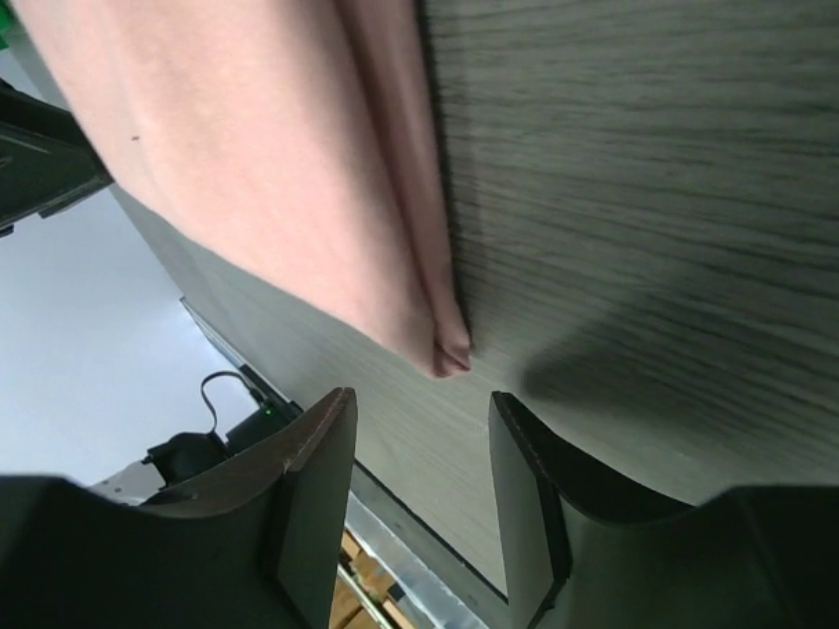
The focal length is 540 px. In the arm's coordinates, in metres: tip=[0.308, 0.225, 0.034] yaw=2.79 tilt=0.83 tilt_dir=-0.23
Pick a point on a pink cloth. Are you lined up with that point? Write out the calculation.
Pink cloth: at (310, 125)
Spot straight below the gripper: (453, 369)
Gap right in the picture ≈ -0.024 m
Gap up in the picture ≈ 0.074 m
Picture right, in the arm's axes = (cos(yaw), sin(yaw)) = (cos(2.79), sin(2.79)) = (-0.939, 0.344)
Picture up, in the arm's axes = (-sin(yaw), cos(yaw)) = (-0.344, -0.939)
Move = gap right · picture right + gap up · picture up = -0.024 · (-0.939, 0.344) + 0.074 · (-0.344, -0.939) = (-0.003, -0.078) m
New position = tip + move = (0.308, 0.225) + (-0.003, -0.078) = (0.305, 0.147) m
Distance to move = √((-0.003)² + (-0.078)²) = 0.078 m
Lined up (within 0.02 m)? 0.078 ≥ 0.02, so no
